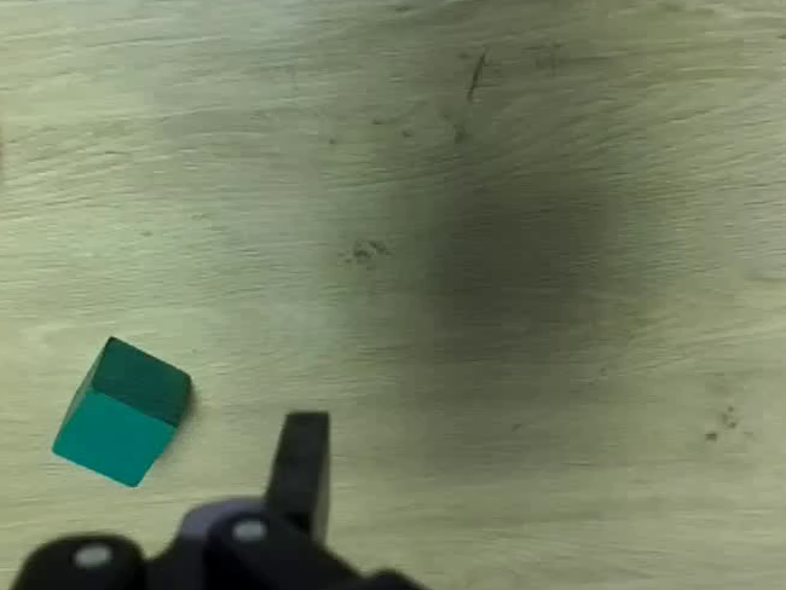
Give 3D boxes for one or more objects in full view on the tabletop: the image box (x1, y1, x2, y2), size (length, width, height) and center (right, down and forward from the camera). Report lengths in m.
1. teal cube: [53, 339, 191, 486]; [0.053, 0.051, 0.046]; [-0.144, 0.060, 0.471] m

